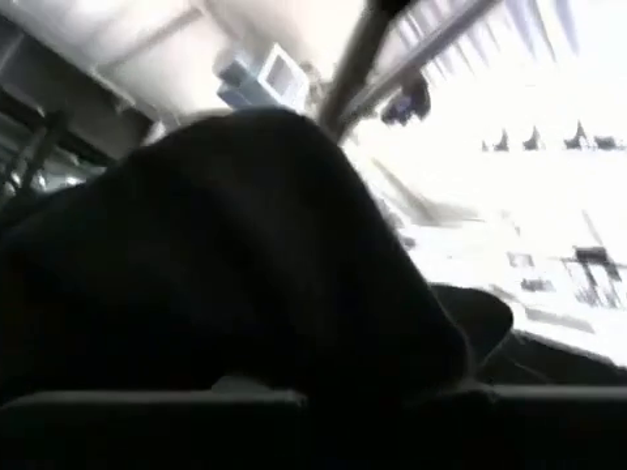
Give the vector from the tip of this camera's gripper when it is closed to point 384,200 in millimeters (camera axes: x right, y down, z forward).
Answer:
(601, -318, 3600)

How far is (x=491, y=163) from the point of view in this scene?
234.8cm

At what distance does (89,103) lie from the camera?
13.120 feet

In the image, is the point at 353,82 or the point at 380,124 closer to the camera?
the point at 353,82

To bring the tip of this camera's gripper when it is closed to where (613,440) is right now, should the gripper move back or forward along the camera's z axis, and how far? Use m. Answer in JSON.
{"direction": "back", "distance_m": 0.072}

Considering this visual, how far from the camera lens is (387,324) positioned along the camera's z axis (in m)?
0.081

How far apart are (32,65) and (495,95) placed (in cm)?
397.4

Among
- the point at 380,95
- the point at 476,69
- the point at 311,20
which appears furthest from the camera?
the point at 311,20

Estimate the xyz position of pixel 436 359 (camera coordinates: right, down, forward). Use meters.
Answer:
(0.022, 0.023, 0.078)

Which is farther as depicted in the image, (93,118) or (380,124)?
(93,118)

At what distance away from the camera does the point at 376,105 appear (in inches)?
21.19

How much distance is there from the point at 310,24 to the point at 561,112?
1.404 metres

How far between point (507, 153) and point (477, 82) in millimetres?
445

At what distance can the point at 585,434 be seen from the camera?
0.037 meters

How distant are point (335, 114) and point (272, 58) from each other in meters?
2.596

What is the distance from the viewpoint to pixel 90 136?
13.206 ft

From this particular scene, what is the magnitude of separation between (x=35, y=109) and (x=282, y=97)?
2541 mm

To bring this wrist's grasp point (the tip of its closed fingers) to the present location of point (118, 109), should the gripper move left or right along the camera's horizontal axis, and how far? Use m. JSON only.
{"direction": "left", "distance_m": 1.994}

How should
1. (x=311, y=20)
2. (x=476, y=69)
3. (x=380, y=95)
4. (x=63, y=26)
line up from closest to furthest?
(x=380, y=95), (x=476, y=69), (x=311, y=20), (x=63, y=26)

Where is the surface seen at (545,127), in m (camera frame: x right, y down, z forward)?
(0.971, -0.454, 1.859)

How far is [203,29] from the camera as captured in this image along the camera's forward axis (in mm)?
2933

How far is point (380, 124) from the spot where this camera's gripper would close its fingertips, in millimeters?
2895

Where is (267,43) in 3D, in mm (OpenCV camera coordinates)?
(-317, -1285, 2823)

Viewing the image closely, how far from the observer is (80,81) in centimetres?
394.4

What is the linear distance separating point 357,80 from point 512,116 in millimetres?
1648

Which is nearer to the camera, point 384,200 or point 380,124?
point 380,124

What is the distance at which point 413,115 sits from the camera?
2569 millimetres
